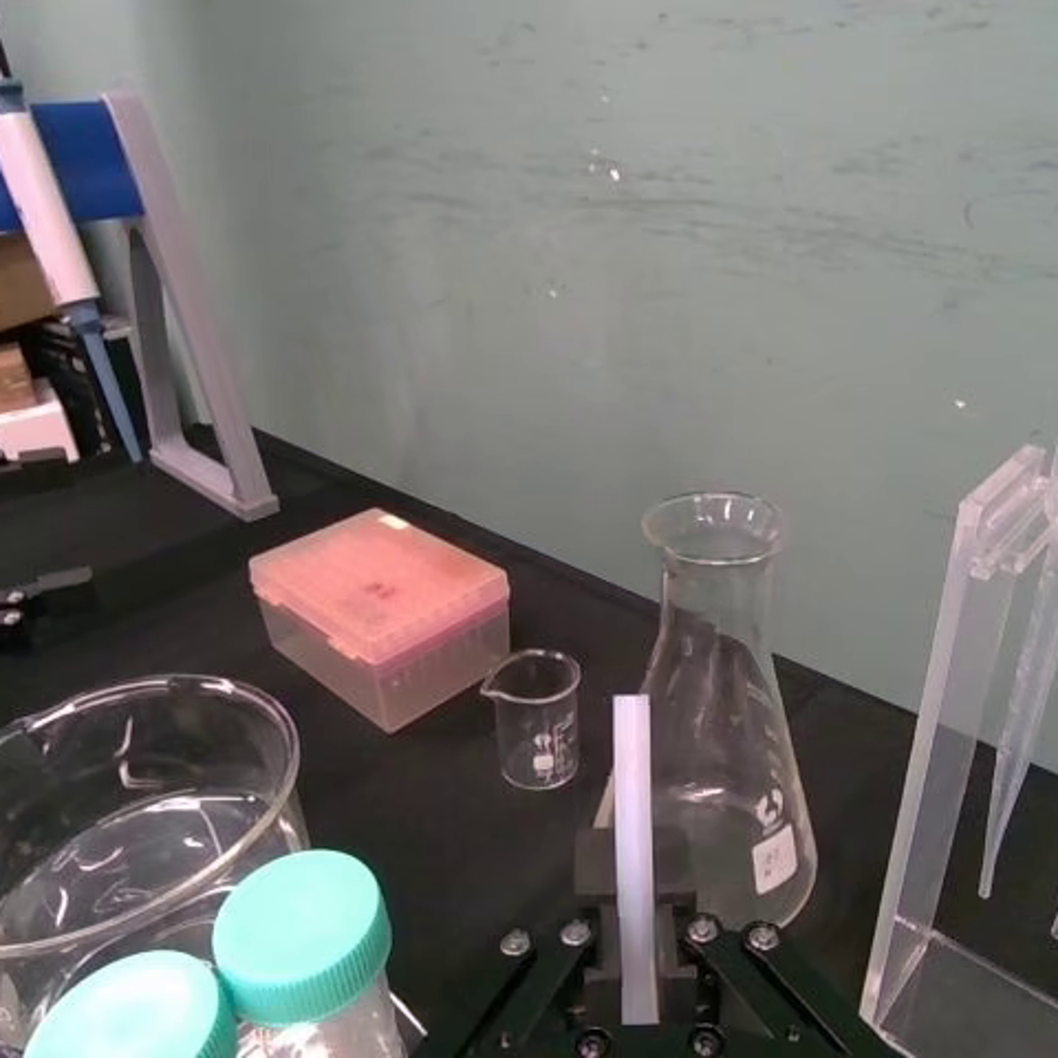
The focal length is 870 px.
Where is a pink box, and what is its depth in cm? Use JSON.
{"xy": [391, 616], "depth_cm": 40.8}
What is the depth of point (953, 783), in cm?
24.6
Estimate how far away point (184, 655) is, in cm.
48.2
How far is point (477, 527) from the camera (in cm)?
59.4
